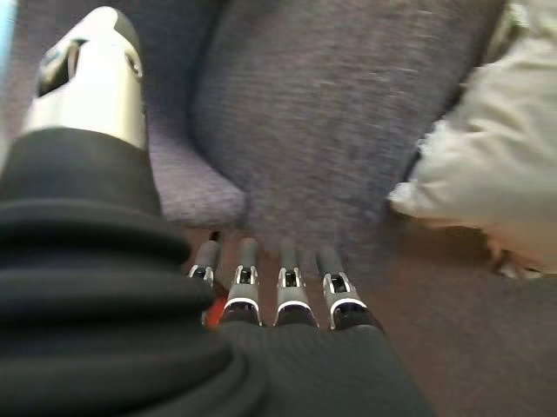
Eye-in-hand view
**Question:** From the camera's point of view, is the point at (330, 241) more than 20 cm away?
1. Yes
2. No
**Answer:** 1

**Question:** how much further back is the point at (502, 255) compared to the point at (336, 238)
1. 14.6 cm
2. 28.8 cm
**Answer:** 1

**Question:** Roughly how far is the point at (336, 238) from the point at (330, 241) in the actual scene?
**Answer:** 0.8 cm

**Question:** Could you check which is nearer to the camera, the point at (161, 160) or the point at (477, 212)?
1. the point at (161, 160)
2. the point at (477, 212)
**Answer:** 2

